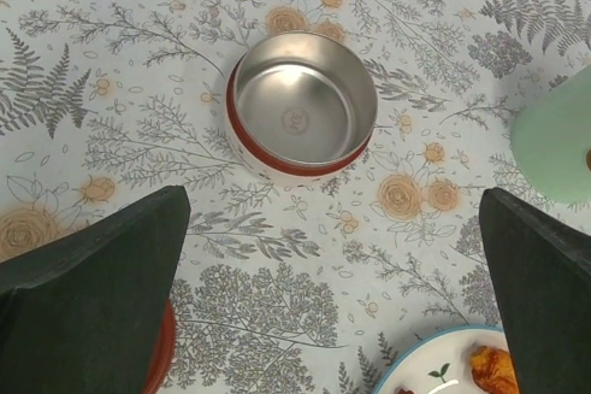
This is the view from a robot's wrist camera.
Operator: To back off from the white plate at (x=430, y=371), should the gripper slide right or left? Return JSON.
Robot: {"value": "left"}
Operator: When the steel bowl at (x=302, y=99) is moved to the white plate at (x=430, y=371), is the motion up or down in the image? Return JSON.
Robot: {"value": "down"}
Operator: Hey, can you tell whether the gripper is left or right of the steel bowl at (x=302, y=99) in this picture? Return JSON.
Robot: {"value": "right"}
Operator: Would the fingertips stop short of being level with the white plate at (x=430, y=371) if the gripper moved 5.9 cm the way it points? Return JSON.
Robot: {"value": false}
